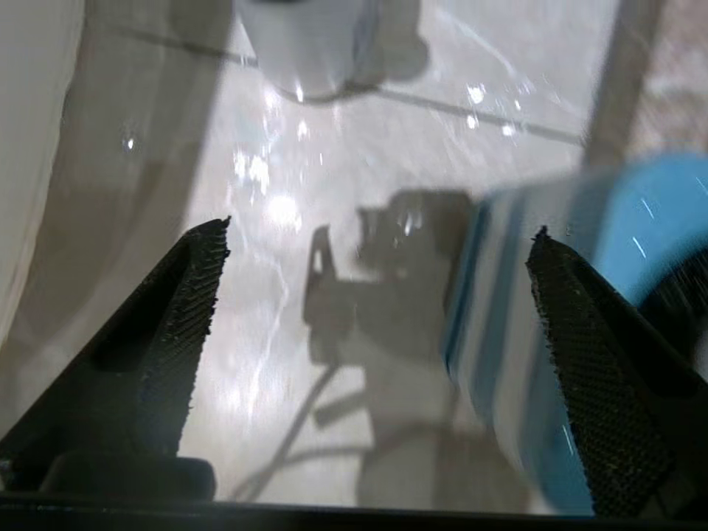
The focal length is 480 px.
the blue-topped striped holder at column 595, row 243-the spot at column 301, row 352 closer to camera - the blue-topped striped holder at column 595, row 243
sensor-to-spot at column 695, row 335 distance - 128 mm
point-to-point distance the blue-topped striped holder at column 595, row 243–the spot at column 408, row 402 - 237 mm
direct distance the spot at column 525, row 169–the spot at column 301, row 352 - 197 mm
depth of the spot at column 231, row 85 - 302 mm
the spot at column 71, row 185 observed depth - 302 mm
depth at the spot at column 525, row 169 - 328 mm
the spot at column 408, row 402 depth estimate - 328 mm
